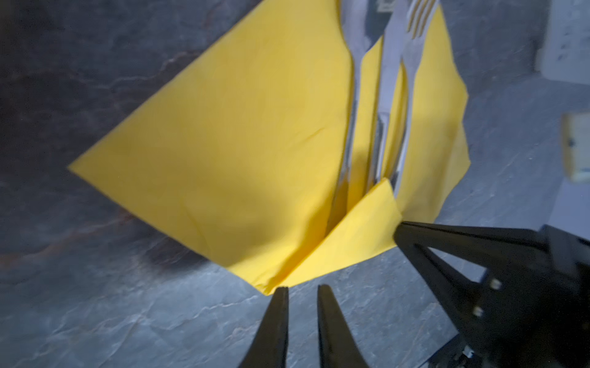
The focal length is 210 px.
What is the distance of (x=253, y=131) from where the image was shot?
0.099 meters

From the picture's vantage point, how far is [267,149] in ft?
0.342

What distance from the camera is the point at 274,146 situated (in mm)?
105

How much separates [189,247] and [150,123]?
0.176 feet

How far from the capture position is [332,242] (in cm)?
13.1

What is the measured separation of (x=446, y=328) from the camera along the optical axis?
0.281m

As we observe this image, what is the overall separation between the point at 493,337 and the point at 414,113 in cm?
13.5

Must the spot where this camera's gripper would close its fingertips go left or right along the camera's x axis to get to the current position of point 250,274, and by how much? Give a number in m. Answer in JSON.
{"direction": "left", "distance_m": 0.026}

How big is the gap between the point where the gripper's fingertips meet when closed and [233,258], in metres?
0.039

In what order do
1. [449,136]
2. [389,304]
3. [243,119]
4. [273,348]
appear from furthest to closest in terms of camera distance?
[389,304], [449,136], [243,119], [273,348]

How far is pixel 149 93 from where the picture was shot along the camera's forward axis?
8.1 cm

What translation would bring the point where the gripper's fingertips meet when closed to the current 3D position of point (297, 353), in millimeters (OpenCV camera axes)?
(0, 71, 62)

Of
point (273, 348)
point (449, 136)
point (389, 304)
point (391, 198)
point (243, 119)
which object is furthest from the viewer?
point (389, 304)

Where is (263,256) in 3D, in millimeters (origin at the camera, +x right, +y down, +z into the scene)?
(-20, 41, 118)

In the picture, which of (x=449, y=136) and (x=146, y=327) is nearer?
(x=146, y=327)

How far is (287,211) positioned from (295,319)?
81mm

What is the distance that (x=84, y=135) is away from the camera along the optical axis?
75 millimetres

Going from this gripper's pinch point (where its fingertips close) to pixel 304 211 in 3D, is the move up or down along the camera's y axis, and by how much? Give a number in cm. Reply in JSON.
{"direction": "up", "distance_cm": 3.4}

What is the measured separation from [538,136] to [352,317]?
0.328m

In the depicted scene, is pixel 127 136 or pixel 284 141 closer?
pixel 127 136

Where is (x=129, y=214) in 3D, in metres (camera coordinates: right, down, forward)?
(-0.071, 0.014, 0.088)

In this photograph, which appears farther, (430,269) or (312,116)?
(430,269)

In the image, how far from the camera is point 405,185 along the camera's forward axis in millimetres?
161

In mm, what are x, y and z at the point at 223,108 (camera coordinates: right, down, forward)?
(-33, -30, 91)

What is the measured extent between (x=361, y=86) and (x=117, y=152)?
0.121 metres

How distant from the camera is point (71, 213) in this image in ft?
0.259

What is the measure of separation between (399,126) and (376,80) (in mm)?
35
